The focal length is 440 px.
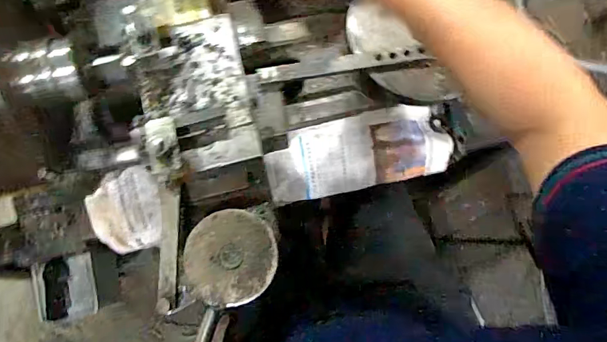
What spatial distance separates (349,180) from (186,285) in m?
0.300

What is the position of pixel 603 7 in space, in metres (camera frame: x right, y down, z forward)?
(1.148, -0.626, 1.665)

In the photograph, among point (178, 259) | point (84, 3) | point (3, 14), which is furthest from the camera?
point (84, 3)

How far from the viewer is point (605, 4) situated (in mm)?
1666

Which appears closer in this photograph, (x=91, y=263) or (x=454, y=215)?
(x=91, y=263)

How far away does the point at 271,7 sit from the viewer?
57.6 cm

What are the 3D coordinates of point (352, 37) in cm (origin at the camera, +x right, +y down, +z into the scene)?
(6.4, -17.2, 56.2)

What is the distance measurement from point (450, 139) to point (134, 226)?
19.68 inches

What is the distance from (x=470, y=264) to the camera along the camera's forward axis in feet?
2.195

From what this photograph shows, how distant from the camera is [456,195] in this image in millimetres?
1151

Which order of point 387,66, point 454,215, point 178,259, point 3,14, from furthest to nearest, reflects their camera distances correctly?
1. point 454,215
2. point 3,14
3. point 387,66
4. point 178,259

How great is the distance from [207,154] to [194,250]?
105 millimetres

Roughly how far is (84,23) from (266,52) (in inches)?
12.97

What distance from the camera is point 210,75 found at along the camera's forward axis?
0.487 m

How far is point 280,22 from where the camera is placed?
587 millimetres

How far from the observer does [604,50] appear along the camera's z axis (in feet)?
5.039

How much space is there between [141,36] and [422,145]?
1.387ft

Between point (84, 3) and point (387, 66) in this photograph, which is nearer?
point (387, 66)

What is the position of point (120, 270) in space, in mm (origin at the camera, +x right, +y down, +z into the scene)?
(-324, 177, 772)

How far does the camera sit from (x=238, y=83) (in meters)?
0.485

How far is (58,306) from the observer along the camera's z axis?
0.666m

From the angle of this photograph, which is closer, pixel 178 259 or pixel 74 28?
pixel 178 259

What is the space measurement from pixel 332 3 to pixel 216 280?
0.388 meters
